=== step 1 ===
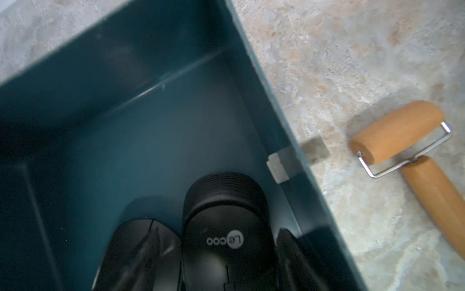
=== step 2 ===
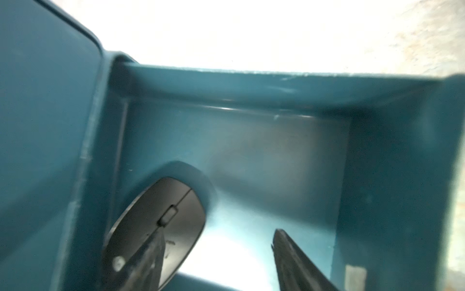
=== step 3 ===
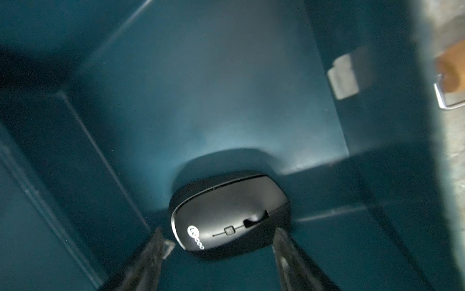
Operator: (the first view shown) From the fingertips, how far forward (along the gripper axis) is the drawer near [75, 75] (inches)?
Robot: 1.9 inches.
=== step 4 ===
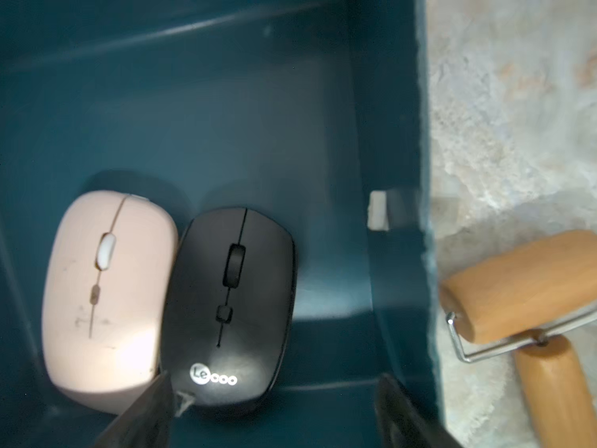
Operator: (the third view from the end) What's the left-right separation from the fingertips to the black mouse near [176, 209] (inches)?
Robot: Left 1.6 inches.
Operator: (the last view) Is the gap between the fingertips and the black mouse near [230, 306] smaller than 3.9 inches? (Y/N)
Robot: Y.
